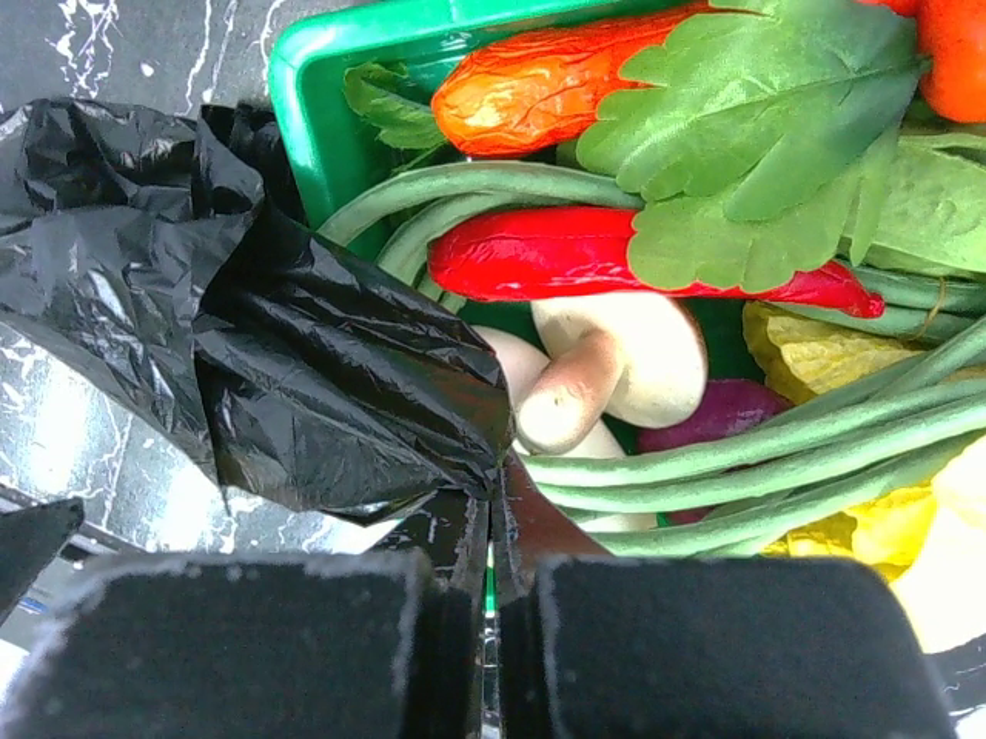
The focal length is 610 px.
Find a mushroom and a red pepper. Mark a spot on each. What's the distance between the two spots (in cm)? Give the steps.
Mushroom: at (617, 354), depth ≈ 22.7 cm
Red pepper: at (617, 254), depth ≈ 19.1 cm
Difference across the image ≈ 3.1 cm
Depth difference = 22.7 − 19.1 = 3.6 cm
Total distance = √(difference across the image² + depth difference²) = √(3.1² + 3.6²) = 4.8 cm
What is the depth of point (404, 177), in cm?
19.5
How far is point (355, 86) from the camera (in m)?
0.21
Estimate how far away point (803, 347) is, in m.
0.22
